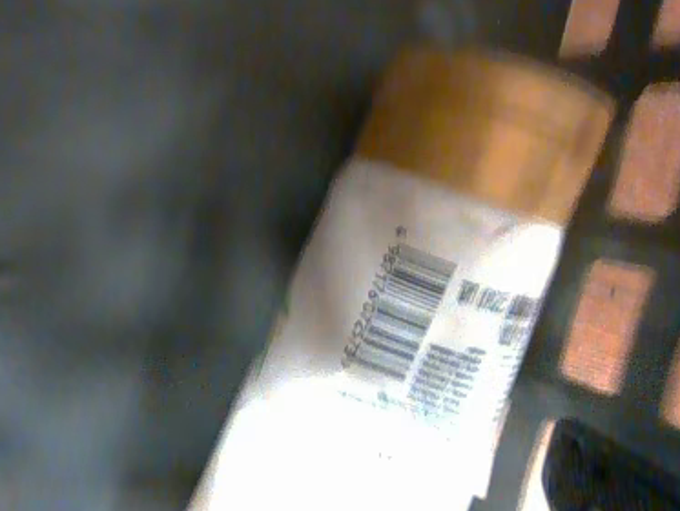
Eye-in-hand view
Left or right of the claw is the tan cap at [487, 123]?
right

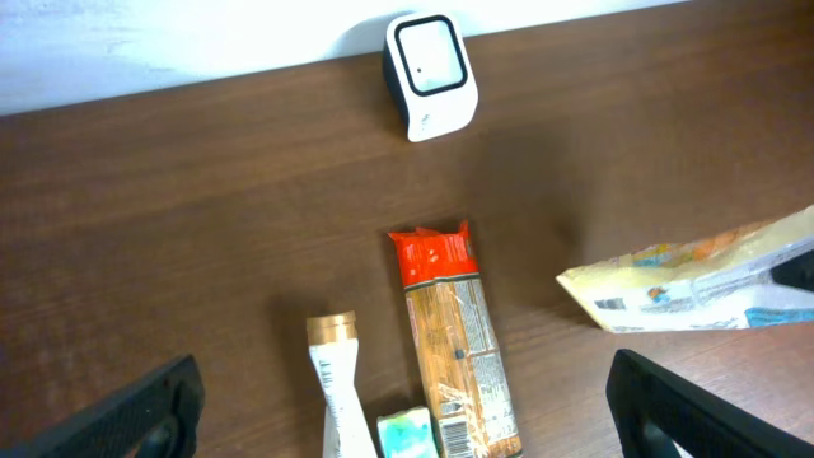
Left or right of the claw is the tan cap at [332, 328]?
left

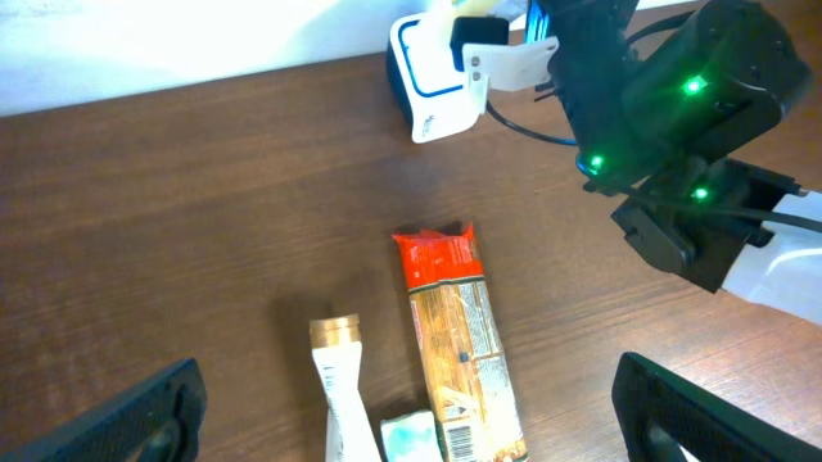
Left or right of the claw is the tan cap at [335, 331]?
left

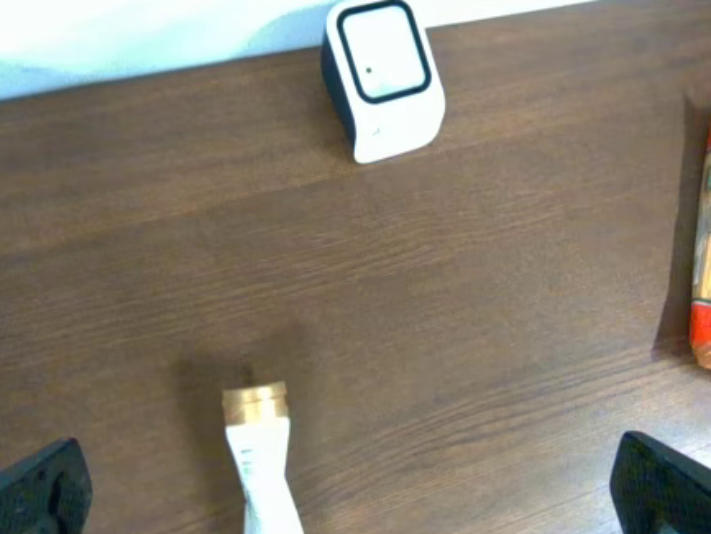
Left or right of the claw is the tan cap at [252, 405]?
left

